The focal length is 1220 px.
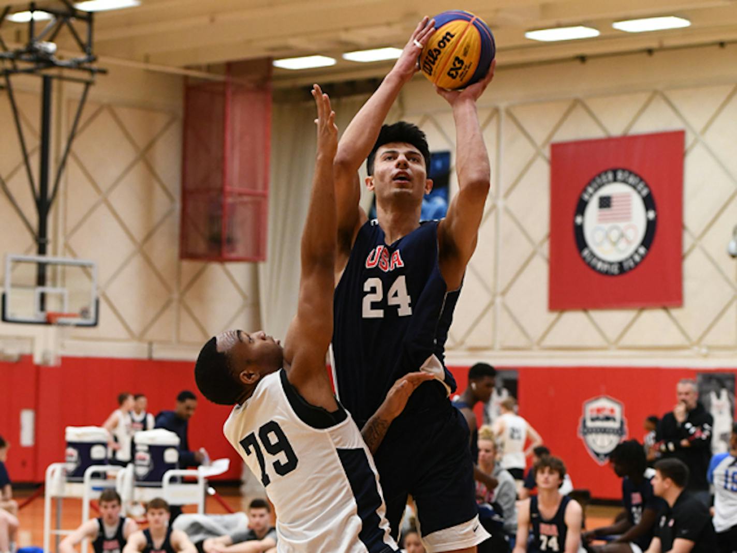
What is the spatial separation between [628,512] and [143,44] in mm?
10492

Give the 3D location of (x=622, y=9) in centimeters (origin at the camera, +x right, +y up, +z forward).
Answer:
(298, 314, 1429)

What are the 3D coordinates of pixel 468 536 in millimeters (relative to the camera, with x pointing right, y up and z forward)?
(315, -818, 3822)

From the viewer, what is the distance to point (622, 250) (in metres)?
16.0

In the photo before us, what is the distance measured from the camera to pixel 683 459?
12.6 meters

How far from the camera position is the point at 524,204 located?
17000mm

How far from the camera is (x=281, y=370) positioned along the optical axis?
361cm

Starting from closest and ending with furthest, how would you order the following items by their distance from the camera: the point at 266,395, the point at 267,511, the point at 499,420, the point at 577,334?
the point at 266,395, the point at 267,511, the point at 499,420, the point at 577,334

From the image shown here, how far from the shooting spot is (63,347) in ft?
56.6

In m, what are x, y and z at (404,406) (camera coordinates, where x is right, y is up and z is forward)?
(0.11, -0.40, 3.78)

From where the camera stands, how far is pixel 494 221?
680 inches

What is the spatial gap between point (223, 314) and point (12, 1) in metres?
6.14

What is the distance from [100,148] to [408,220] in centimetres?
1457

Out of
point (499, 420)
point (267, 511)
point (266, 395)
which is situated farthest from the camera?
point (499, 420)

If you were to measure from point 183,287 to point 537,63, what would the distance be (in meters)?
6.29

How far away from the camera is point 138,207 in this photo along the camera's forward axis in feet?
59.7

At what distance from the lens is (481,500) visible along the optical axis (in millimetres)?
9180

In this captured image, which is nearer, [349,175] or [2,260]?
[349,175]

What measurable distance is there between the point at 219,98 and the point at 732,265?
7.75m

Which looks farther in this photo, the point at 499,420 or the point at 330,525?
the point at 499,420

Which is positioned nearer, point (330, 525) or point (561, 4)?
point (330, 525)

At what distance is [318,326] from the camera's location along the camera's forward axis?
357 centimetres

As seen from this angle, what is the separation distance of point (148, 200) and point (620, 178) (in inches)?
276
